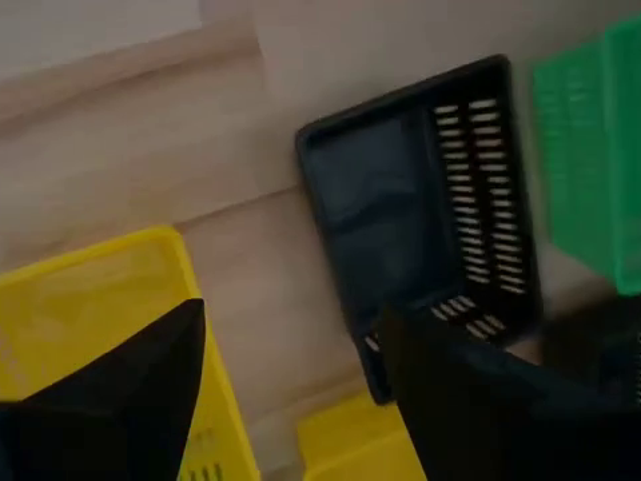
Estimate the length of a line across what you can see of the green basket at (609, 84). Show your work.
True span ~ 13.7 cm
Opposite edges: (608, 30), (608, 277)
Span in pixels = 277 - 30 = 247 px
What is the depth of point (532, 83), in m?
0.27
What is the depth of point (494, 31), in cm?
25.2
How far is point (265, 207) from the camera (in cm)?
24.9
